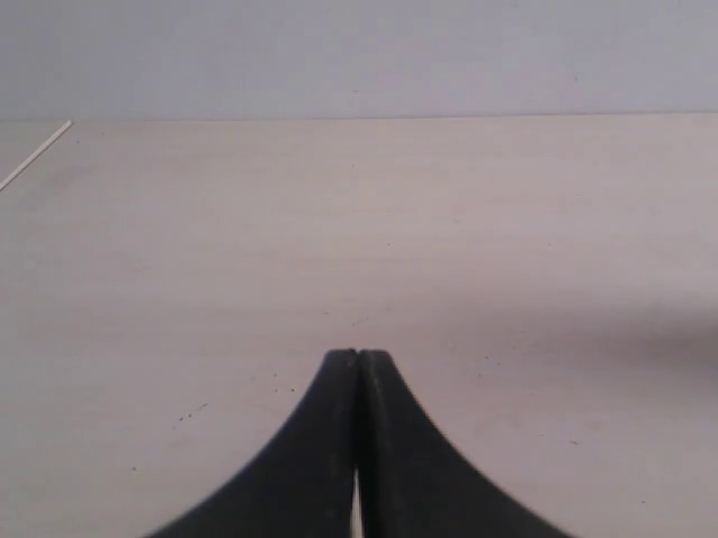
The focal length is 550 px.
Next: the point at (301, 475) or the point at (539, 121), which is closer to the camera? -> The point at (301, 475).
What distance is the point at (55, 44) from the camera at? -> About 628mm.
How much more depth does the point at (453, 64) have than the point at (620, 365)? -> About 282mm.
Tell me how far into the scene the point at (338, 246) sits, measured from the camera. -> About 455mm.
Estimate the true distance between the point at (338, 246) and the point at (301, 475). -> About 384mm.
